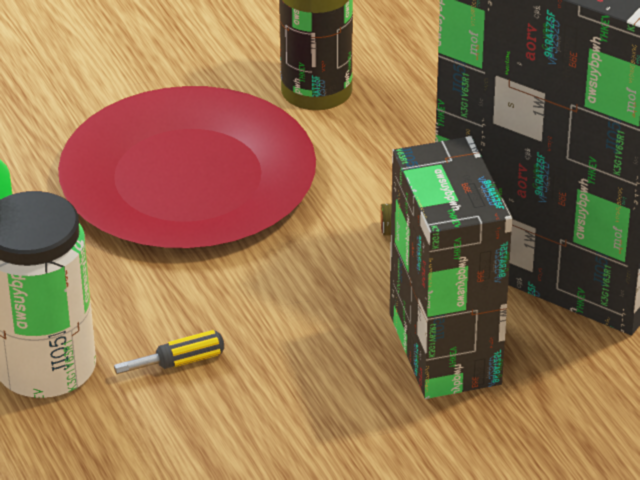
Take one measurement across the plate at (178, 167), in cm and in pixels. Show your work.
Physical size ≈ 21.4 cm
Endpoints: (58, 167), (315, 167)
Size in pixels = 315 - 58 = 257 px
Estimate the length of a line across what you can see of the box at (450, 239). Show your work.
Physical size ≈ 19.3 cm
Endpoints: (448, 394), (452, 139)
Size in pixels = √((452 - 448)² + (394 - 139)²) = 255 px
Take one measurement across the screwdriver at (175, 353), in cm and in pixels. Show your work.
Physical size ≈ 8.6 cm
Endpoints: (114, 370), (223, 340)
Size in pixels = √((223 - 114)² + (370 - 340)²) = 113 px
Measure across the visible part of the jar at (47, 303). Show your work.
Physical size ≈ 15.8 cm
Endpoints: (47, 396), (48, 192)
Size in pixels = √((48 - 47)² + (396 - 192)²) = 204 px
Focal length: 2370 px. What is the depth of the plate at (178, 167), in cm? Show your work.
Distance from the camera = focal length · physical size / size in pixels = 2370 · 21.4 / 257 = 197.3 cm
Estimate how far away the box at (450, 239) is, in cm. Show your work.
Distance from the camera = focal length · physical size / size in pixels = 2370 · 19.3 / 255 = 179.4 cm
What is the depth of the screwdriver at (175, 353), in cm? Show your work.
Distance from the camera = focal length · physical size / size in pixels = 2370 · 8.6 / 113 = 180.4 cm
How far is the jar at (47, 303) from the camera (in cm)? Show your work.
Distance from the camera = focal length · physical size / size in pixels = 2370 · 15.8 / 204 = 183.6 cm
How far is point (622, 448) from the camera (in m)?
1.745
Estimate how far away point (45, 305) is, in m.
1.722
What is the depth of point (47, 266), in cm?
170.3
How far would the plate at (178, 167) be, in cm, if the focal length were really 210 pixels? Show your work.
Distance from the camera = focal length · physical size / size in pixels = 210 · 21.4 / 257 = 17.5 cm
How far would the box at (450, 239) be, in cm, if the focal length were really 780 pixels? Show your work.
Distance from the camera = focal length · physical size / size in pixels = 780 · 19.3 / 255 = 59.0 cm
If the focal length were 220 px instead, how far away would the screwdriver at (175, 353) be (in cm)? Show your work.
Distance from the camera = focal length · physical size / size in pixels = 220 · 8.6 / 113 = 16.7 cm
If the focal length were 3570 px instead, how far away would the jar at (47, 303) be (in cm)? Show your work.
Distance from the camera = focal length · physical size / size in pixels = 3570 · 15.8 / 204 = 276.5 cm
